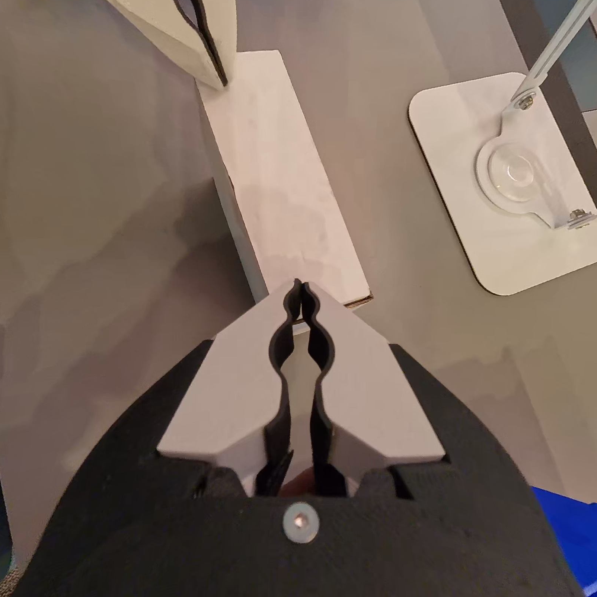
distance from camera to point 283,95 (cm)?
Around 17.7 cm.
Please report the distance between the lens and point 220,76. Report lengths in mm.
Around 163 mm.
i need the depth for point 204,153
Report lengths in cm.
Around 27.7 cm.
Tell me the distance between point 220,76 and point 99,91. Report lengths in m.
Around 0.184 m.
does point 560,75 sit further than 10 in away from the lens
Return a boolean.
True
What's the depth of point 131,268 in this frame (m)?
Around 0.246 m.
